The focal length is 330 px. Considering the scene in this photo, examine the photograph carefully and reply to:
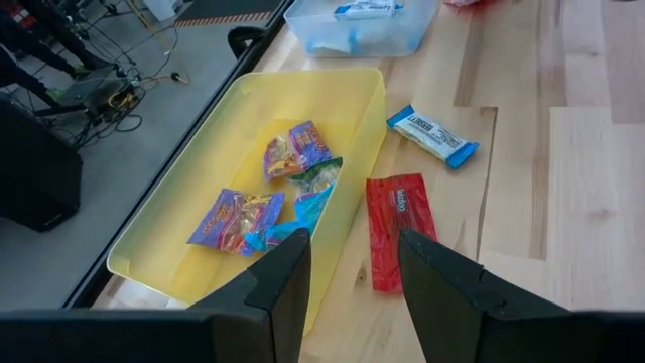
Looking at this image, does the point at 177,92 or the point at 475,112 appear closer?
the point at 475,112

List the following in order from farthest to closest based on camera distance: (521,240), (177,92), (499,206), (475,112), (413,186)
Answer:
(177,92)
(475,112)
(413,186)
(499,206)
(521,240)

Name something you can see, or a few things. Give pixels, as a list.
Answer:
- red packet (394,229)

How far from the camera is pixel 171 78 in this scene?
8.628 ft

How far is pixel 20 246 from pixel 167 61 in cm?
179.9

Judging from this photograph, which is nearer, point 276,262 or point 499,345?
point 499,345

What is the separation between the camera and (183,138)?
440 millimetres

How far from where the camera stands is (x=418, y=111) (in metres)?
0.35

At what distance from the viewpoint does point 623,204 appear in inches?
9.17

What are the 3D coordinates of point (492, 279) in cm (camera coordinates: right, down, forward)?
(3.6, 2.0, 7.0)

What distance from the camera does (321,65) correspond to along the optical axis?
1.532ft

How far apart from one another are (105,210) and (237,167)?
1.89 meters

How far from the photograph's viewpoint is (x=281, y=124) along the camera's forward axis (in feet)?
1.35

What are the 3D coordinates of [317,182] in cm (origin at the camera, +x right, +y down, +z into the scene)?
(-0.7, -0.2, 31.3)

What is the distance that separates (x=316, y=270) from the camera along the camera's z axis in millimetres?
241

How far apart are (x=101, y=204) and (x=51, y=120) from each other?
139.0 cm

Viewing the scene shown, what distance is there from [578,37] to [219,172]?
0.41 meters

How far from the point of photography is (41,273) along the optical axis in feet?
5.64
